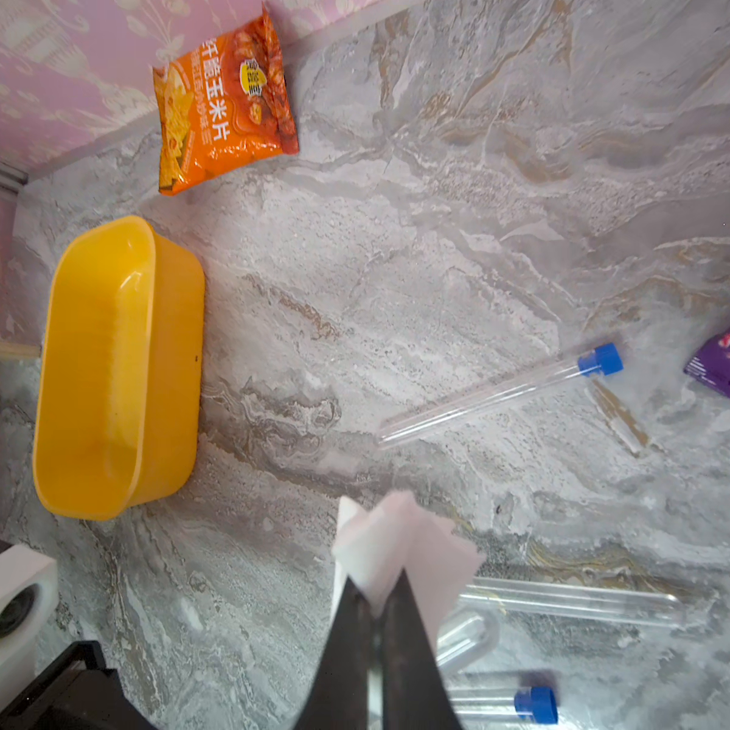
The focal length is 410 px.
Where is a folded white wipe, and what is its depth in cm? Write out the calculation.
Location: (403, 550)
Opposite edges: (370, 605), (424, 508)
Size in pixels = √((424 − 370)² + (605 − 508)²) = 111 px
Physical size ≈ 2.4 cm
Distance = focal length × physical size / size in pixels = 410 × 2.4 / 111 = 8.9 cm
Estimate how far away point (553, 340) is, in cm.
25.1
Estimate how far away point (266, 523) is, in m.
0.336
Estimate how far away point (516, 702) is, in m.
0.227
